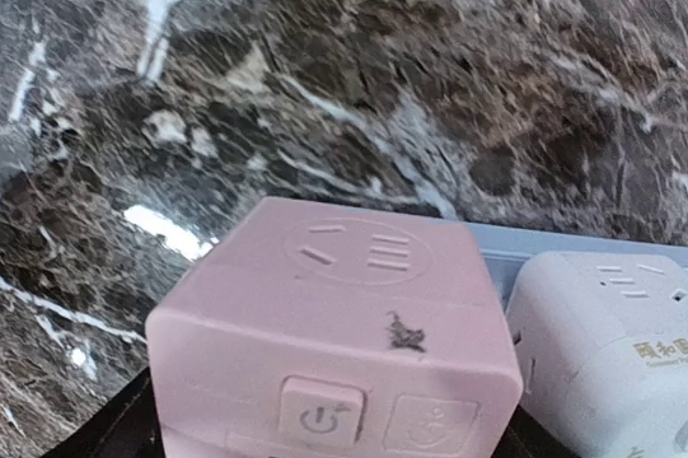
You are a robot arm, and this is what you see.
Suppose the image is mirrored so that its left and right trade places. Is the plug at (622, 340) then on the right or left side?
left
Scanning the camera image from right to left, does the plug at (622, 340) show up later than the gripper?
no
